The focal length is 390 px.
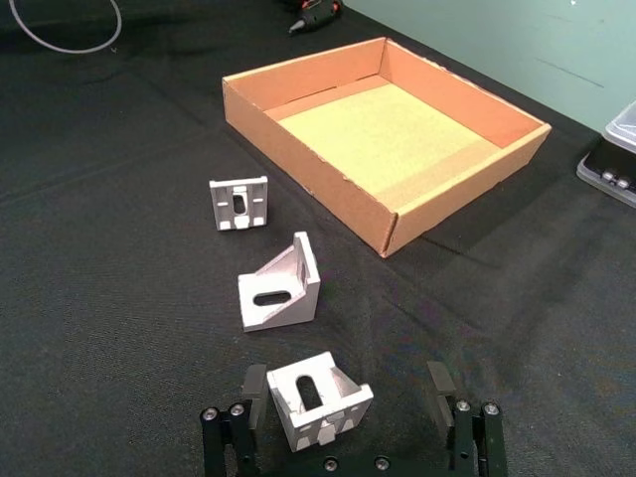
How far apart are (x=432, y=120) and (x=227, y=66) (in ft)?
0.750

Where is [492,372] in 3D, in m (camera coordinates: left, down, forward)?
(-0.098, 0.075, 0.218)

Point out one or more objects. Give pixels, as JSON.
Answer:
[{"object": "box", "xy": [299, 139]}]

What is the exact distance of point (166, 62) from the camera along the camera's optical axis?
16.42 inches

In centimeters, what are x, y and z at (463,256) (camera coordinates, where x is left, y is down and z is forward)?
(-10.3, 1.2, 27.4)

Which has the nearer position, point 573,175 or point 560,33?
point 573,175

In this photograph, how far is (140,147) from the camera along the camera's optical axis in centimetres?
31.6

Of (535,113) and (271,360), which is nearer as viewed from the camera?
(271,360)

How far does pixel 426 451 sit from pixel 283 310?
9.8cm

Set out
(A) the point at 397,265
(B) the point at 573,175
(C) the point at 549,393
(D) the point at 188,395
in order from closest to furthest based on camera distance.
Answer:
(D) the point at 188,395 → (C) the point at 549,393 → (A) the point at 397,265 → (B) the point at 573,175

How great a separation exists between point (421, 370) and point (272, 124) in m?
0.200

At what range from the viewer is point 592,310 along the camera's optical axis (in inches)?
10.06

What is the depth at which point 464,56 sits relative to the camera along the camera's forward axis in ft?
2.537

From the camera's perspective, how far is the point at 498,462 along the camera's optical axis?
117 mm

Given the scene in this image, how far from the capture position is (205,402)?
0.627 feet

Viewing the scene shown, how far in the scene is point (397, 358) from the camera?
218 mm

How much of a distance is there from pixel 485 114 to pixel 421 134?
6.4 cm

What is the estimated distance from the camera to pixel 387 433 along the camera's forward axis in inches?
7.51
